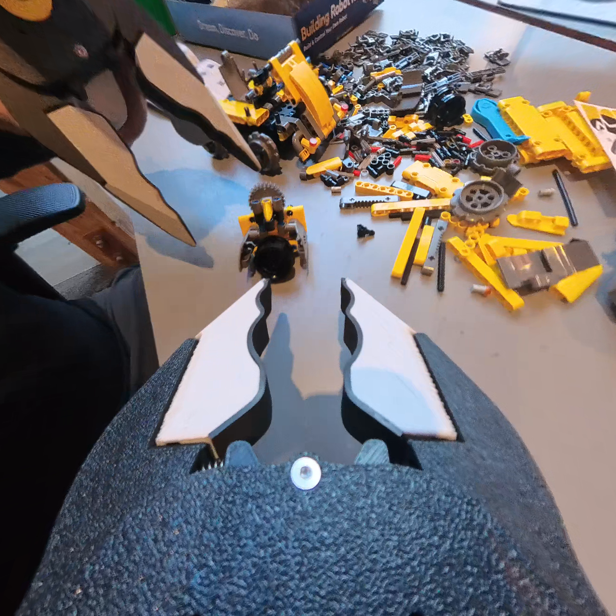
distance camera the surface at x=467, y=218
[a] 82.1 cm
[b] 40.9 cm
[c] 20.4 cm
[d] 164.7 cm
c

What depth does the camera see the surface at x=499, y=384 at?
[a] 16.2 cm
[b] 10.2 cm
a

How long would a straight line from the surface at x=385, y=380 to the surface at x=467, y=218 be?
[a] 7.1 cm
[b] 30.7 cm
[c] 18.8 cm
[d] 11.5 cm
c

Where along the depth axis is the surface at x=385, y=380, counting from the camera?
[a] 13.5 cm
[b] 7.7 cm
b

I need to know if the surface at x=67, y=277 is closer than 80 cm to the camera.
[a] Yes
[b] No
b

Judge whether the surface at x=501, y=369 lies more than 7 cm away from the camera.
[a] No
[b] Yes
b

